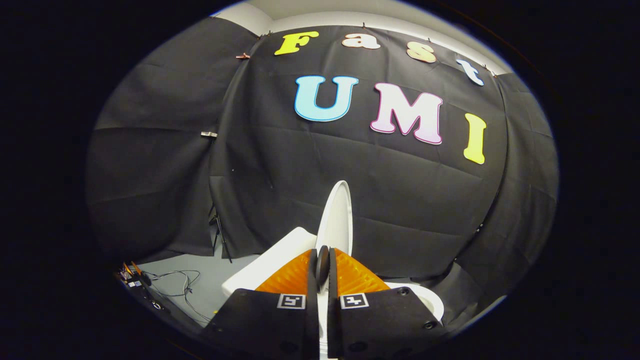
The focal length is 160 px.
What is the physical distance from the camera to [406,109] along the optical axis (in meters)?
0.62

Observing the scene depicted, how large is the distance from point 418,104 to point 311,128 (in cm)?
55.1

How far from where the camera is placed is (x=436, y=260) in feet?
2.36

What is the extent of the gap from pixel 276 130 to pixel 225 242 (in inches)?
41.03

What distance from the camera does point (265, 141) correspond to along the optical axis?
0.81 metres

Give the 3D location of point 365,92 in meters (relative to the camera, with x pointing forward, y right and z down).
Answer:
(0.656, 0.200, -0.530)

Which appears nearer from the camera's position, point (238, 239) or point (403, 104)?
point (403, 104)

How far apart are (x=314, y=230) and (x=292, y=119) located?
0.67 metres

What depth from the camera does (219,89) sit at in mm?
713

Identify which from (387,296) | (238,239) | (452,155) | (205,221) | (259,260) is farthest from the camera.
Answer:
(238,239)

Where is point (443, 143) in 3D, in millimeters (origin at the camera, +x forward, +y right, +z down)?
(596, 555, -232)

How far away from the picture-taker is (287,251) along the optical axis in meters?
0.36

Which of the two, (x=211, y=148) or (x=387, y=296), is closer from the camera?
(x=387, y=296)

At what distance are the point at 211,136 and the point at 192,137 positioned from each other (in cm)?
13.6

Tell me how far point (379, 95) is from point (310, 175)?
0.57 m

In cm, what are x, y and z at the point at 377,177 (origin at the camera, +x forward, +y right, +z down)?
(70.4, 23.4, -5.0)

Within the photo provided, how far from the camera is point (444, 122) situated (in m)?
0.57

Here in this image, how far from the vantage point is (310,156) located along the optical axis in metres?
0.77

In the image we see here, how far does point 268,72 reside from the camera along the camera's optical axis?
0.75 m

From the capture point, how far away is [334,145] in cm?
73.1

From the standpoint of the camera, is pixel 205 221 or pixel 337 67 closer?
pixel 337 67

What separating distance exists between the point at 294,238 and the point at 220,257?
1.17m

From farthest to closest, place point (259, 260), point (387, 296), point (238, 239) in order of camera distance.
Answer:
point (238, 239) > point (259, 260) > point (387, 296)
